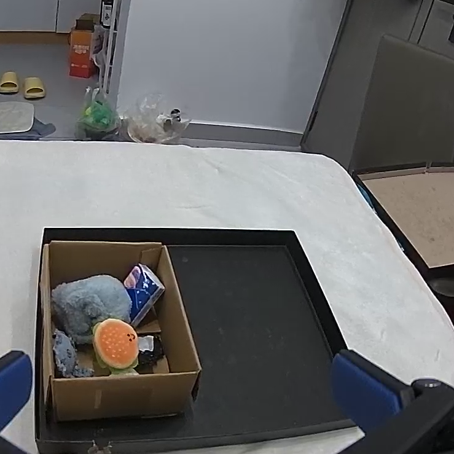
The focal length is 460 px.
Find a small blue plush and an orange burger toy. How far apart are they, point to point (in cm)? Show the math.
Small blue plush: at (65, 356), depth ~ 48.2 cm
Orange burger toy: at (116, 344), depth ~ 48.1 cm
Gap across the image ~ 5.9 cm
Depth gap = 48.2 - 48.1 = 0.1 cm
Total distance = sqrt(gap across the image**2 + depth gap**2) = sqrt(5.9**2 + 0.1**2) = 5.9 cm
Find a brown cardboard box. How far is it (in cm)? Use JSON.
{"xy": [122, 392], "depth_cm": 43.8}
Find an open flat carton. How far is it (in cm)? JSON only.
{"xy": [429, 217], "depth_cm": 94.9}
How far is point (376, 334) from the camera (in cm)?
65.2
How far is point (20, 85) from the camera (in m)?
2.11
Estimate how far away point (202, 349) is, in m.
0.59
